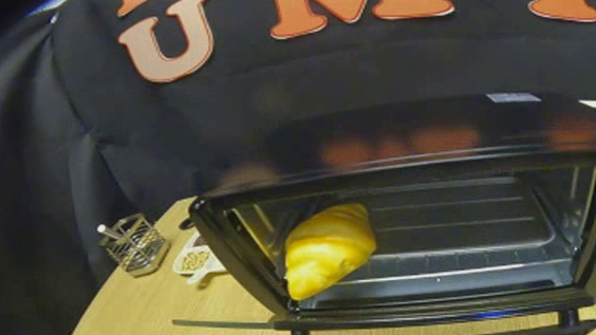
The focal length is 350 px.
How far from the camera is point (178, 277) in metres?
0.54

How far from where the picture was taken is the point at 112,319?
0.48 meters

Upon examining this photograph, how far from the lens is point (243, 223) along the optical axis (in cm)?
27.8

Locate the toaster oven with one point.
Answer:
[446, 217]

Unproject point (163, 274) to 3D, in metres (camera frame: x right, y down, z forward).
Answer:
(-0.253, 0.195, 0.565)

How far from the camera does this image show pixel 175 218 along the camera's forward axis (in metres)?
0.80

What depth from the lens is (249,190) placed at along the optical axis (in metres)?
0.26

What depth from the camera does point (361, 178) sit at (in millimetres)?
231

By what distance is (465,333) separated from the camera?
0.27 m

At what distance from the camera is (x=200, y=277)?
492 mm
